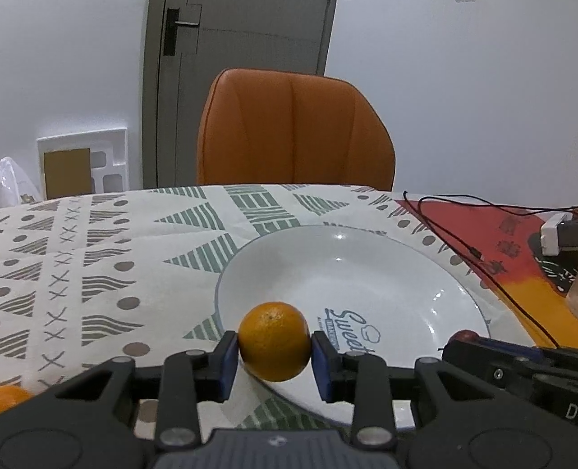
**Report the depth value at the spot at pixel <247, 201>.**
About 422 mm.

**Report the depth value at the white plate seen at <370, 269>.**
About 301 mm.

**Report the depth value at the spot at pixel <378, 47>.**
About 1199 mm.

